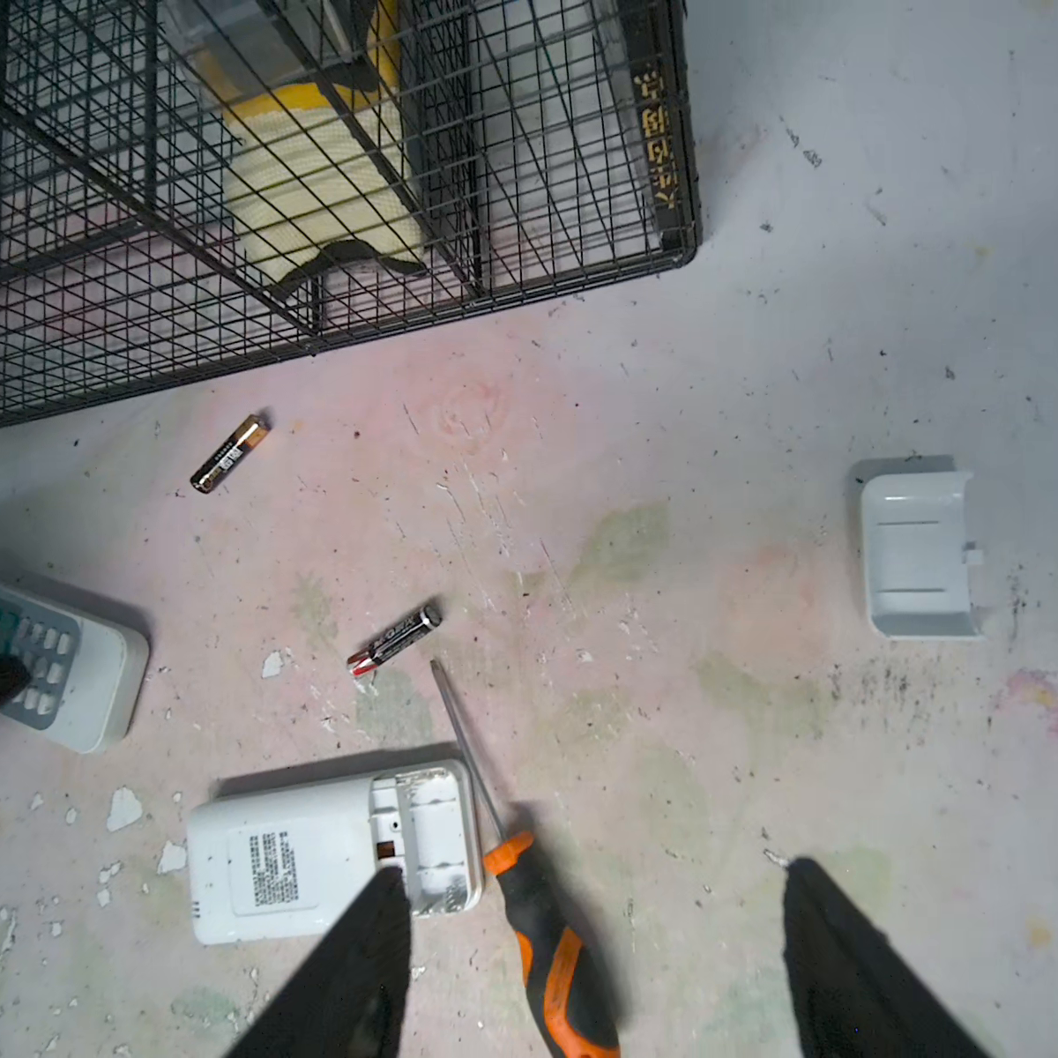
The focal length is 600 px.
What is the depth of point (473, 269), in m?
0.270
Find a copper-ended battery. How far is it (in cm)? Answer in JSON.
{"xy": [253, 428], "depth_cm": 28.4}
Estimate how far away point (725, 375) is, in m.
0.243
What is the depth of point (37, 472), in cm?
32.4
